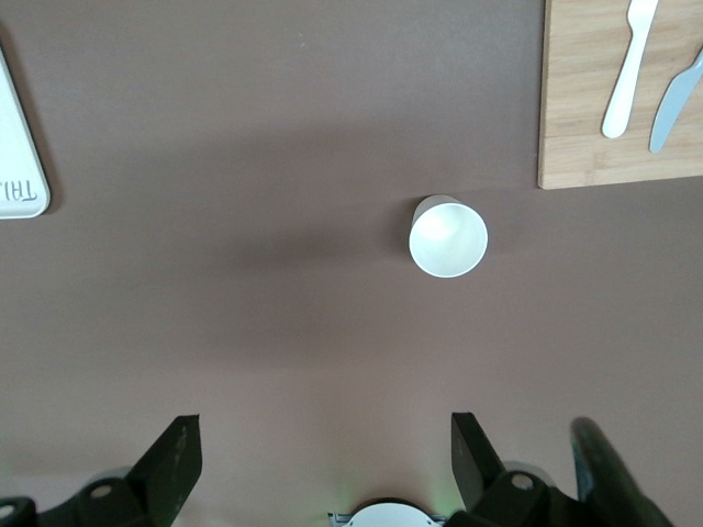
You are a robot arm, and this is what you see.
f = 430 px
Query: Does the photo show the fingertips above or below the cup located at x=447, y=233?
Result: Below.
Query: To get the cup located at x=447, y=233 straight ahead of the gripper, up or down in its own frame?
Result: Up.
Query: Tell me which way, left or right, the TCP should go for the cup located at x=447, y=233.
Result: Right.
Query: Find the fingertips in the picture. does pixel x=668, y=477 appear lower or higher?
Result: Lower.
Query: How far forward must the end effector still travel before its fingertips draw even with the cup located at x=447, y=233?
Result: About 332 millimeters.
